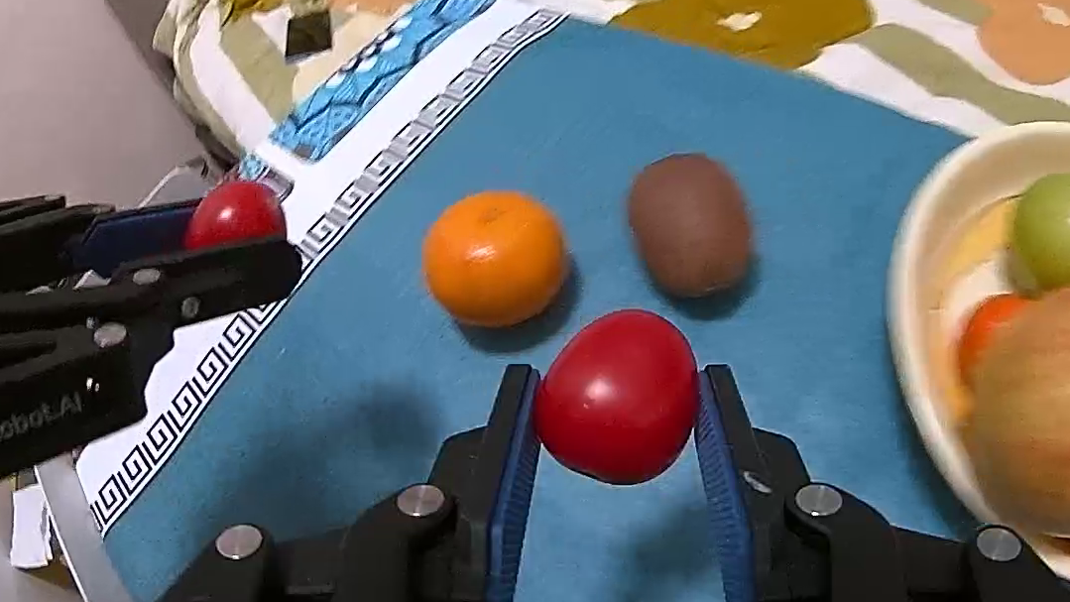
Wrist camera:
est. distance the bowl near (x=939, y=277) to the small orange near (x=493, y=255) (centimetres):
18
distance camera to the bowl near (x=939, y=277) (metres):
0.22
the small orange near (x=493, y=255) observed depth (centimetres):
22
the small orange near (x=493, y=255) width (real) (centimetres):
6
